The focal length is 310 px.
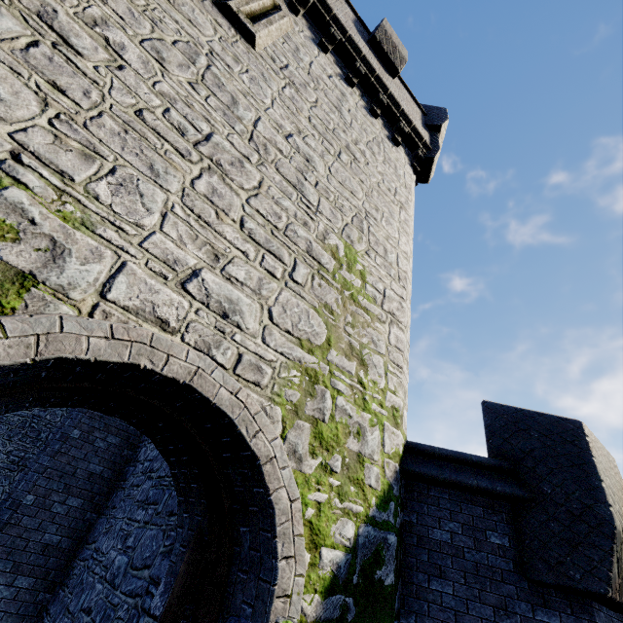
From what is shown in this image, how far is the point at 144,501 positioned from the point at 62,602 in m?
2.61

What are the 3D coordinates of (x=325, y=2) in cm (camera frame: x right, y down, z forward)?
(36, -799, 805)

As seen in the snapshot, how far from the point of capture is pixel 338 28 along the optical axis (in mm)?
8305

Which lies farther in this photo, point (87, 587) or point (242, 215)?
point (87, 587)

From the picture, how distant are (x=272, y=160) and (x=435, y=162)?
765 centimetres

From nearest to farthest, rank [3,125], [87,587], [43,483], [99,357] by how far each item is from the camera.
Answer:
[99,357] → [3,125] → [87,587] → [43,483]

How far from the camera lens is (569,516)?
11.8 ft

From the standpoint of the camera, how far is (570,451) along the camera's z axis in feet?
12.9

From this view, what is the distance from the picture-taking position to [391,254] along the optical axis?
6.25m

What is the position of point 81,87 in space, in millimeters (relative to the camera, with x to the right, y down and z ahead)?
(-2200, -2144, 2977)

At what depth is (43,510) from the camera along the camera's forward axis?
7137 millimetres

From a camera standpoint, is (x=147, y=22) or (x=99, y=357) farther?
(x=147, y=22)

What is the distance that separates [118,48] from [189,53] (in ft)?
3.66

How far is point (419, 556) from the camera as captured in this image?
3.76 meters

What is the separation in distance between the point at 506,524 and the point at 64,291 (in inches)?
212

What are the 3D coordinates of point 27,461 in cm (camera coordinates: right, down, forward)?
(-1312, 696, 1441)

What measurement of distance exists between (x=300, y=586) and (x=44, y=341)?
8.77ft

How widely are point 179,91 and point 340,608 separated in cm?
584

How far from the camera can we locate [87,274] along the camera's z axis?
2.43 meters

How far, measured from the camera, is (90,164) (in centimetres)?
276

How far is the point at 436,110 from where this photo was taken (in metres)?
11.8

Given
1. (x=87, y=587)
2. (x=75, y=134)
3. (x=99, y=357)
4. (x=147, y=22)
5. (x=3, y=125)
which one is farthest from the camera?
(x=87, y=587)

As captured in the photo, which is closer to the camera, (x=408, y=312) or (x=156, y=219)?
(x=156, y=219)
